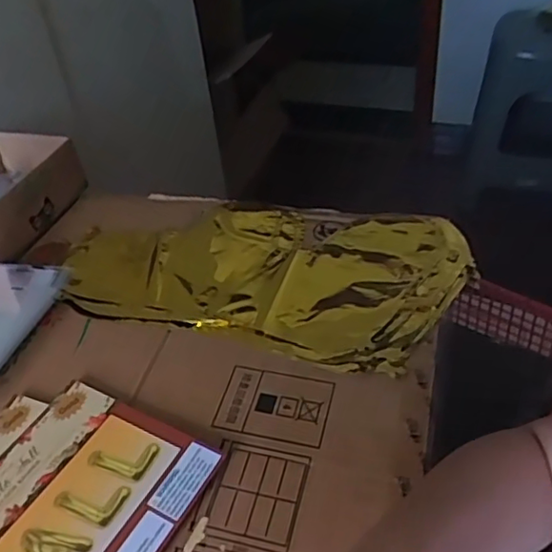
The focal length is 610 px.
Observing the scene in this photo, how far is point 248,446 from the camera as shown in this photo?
0.491m

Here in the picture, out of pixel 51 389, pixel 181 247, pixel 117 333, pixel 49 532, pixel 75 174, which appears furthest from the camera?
pixel 75 174

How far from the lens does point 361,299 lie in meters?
0.617

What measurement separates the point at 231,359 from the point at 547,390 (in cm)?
51.2

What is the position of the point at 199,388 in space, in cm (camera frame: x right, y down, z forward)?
(-6.7, 9.9, 53.8)

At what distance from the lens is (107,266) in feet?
2.325

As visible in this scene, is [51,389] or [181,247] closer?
[51,389]

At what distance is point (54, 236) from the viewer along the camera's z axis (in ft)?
2.406

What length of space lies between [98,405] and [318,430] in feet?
0.621

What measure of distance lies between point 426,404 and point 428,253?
0.213 metres

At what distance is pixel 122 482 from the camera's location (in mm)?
463

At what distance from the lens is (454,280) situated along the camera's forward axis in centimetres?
64.1

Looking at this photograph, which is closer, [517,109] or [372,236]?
[372,236]

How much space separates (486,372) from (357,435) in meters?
0.443

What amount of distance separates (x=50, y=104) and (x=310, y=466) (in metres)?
0.844

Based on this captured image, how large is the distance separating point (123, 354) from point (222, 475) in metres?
0.165

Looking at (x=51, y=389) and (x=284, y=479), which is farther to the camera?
(x=51, y=389)

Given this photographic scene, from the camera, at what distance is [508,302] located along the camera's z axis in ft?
3.493

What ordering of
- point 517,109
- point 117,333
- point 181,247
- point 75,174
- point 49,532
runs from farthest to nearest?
point 517,109 → point 75,174 → point 181,247 → point 117,333 → point 49,532

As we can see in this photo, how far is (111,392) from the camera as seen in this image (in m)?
0.535

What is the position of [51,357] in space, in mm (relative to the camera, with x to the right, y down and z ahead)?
(-214, 77, 581)

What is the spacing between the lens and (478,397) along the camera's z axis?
851mm

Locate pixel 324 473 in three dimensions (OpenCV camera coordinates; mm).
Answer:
(38, 153, 473)
